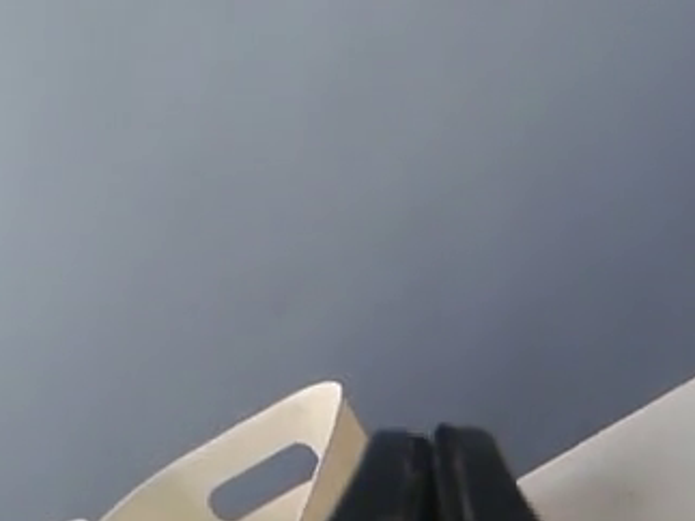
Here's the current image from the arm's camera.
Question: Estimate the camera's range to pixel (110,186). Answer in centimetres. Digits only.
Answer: 95.6

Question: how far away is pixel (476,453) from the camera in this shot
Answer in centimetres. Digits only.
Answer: 11.1

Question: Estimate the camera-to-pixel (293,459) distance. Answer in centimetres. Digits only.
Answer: 93.8

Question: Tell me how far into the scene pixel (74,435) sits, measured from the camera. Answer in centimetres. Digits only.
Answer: 101.5

